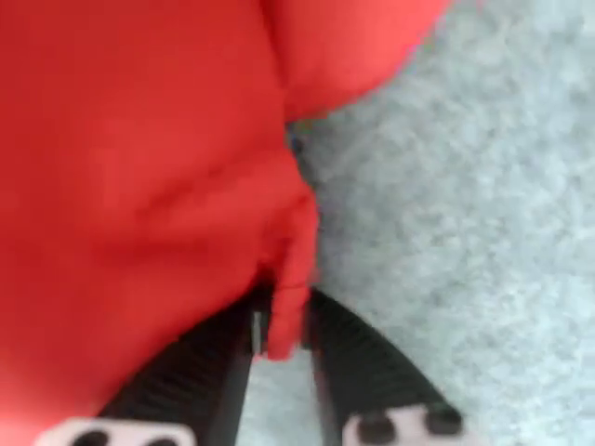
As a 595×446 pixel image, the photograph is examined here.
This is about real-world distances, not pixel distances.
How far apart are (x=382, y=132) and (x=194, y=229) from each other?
2.03 inches

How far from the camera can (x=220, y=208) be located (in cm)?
10.0

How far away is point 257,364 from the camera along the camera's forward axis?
5.39 inches

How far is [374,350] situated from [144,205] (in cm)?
6.3

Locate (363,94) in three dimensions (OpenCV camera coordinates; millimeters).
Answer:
(16, -31, 99)

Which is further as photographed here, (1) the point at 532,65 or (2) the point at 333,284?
(2) the point at 333,284

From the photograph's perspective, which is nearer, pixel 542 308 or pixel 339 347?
pixel 339 347

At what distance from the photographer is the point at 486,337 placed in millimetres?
135

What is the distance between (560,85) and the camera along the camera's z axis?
0.327 feet

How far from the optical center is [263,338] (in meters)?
0.118

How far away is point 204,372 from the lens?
93 mm

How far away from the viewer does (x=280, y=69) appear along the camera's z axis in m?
0.095

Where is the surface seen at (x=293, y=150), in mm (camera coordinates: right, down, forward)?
(-1, -18, 101)

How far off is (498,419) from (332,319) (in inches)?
3.52

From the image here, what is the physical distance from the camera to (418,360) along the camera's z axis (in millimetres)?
139

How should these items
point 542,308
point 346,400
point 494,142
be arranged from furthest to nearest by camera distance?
point 542,308, point 494,142, point 346,400

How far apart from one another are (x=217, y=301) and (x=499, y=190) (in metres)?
0.080

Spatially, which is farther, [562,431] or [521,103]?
[562,431]

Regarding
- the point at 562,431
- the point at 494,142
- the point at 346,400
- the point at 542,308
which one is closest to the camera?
the point at 346,400

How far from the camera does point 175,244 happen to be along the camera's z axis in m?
0.101

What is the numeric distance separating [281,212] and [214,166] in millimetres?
20

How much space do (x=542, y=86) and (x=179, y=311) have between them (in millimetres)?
103

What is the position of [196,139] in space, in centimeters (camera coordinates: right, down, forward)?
(-2.2, -1.9, 9.5)
